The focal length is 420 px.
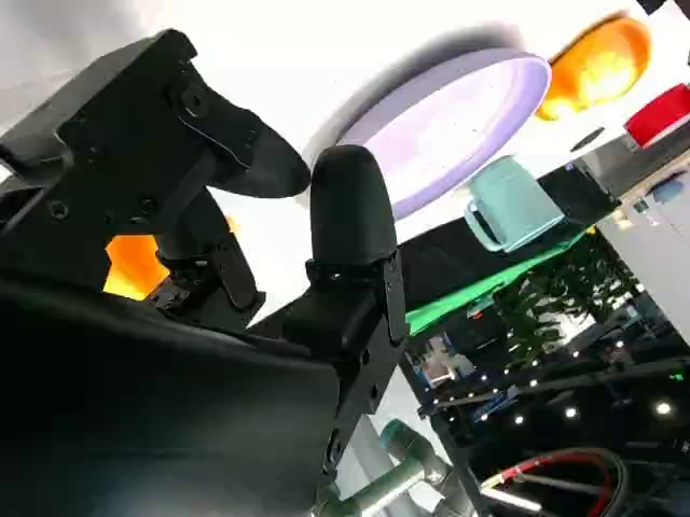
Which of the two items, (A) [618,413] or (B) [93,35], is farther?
(A) [618,413]

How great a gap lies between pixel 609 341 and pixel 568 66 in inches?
182.21

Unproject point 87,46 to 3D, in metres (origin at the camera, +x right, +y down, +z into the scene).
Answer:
(-0.082, -0.069, 0.133)

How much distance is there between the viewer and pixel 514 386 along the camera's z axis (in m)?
4.472

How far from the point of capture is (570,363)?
4267 mm

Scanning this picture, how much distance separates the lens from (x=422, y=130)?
0.309 m

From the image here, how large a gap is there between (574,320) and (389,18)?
4576 mm

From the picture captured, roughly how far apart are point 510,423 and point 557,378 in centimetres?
72.5

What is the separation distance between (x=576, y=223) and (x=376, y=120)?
97.0 centimetres

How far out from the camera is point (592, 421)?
4.122 meters

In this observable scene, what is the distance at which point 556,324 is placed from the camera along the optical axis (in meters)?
4.113

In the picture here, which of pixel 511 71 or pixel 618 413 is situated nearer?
pixel 511 71

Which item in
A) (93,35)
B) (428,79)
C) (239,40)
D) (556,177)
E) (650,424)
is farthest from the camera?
(650,424)

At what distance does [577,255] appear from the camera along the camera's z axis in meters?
4.026

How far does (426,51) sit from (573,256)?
435.8cm

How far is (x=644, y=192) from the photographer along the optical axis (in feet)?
5.751

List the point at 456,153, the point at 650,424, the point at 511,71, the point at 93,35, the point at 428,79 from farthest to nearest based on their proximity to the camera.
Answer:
the point at 650,424 → the point at 456,153 → the point at 511,71 → the point at 428,79 → the point at 93,35

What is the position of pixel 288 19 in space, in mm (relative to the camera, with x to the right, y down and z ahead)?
(-22, -95, 163)

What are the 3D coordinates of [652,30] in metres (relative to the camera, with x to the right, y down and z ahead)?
(0.282, -0.213, 0.384)

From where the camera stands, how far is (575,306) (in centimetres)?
407.0

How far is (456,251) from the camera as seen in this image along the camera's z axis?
0.994 m

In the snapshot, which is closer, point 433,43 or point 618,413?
point 433,43

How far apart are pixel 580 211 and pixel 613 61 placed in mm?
832
